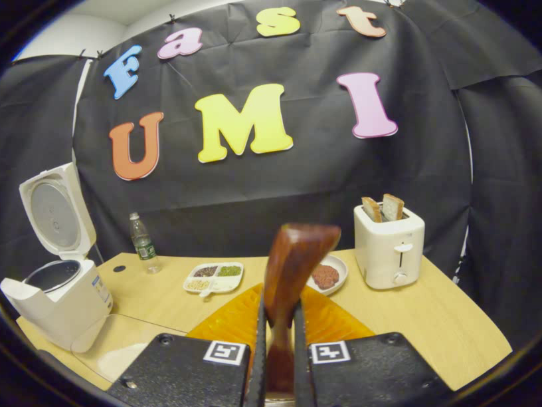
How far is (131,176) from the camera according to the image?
78.4cm

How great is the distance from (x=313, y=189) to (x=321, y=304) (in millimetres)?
644

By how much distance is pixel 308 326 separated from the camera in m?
0.09

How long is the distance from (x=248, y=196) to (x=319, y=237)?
68.0 centimetres

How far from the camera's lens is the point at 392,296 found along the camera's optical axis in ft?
1.16

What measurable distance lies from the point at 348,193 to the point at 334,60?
0.60m

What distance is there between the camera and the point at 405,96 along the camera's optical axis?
1.971 ft

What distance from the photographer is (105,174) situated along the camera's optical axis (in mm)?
778

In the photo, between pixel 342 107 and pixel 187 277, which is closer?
pixel 187 277

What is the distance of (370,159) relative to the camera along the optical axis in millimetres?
681

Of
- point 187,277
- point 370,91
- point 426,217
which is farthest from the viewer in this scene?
point 426,217

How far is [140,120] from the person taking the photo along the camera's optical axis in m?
0.74

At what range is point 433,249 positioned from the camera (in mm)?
707

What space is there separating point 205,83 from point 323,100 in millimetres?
483

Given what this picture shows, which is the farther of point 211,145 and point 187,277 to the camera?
point 211,145

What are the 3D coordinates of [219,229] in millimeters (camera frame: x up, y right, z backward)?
(-115, -199, -791)

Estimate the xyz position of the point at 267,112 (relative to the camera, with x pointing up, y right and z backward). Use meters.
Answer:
(0.375, -0.015, -0.707)

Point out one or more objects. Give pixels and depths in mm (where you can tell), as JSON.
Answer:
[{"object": "cooker", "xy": [58, 293]}, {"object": "divided dish", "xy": [216, 278], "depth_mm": 540}, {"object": "white toaster", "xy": [388, 247], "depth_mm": 352}, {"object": "clear container", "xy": [117, 350]}, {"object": "small bottle", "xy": [142, 240], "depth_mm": 582}, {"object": "wooden table", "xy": [436, 320]}]
